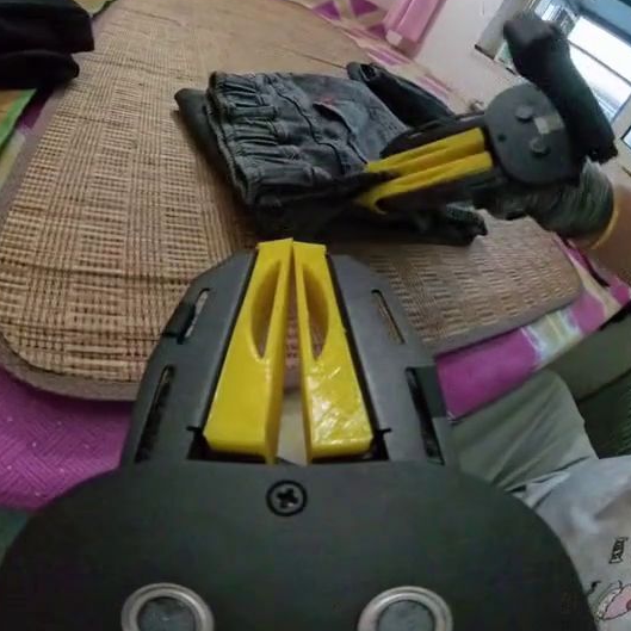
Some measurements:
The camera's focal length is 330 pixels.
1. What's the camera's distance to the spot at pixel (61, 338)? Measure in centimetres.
17.9 cm
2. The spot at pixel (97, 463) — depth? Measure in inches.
6.4 in
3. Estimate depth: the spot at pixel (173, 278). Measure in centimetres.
23.7 cm
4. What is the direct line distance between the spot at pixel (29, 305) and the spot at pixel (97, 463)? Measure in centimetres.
11.1 cm
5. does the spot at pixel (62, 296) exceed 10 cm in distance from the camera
Yes
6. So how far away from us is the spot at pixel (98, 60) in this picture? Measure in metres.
0.331 m
